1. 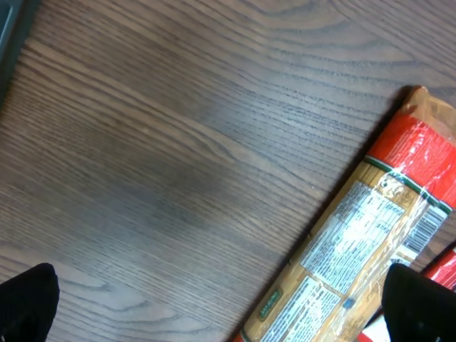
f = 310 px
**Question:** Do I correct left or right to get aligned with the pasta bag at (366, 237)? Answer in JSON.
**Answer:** {"answer": "right"}

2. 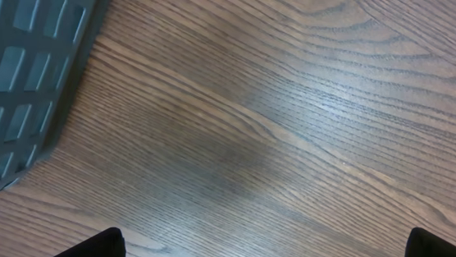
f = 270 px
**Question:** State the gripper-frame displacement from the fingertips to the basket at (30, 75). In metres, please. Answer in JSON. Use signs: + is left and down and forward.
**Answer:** {"left_m": 0.139, "down_m": -0.042, "forward_m": 0.092}

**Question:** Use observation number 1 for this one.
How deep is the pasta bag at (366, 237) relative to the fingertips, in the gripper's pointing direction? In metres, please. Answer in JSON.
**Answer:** {"answer_m": 0.118}

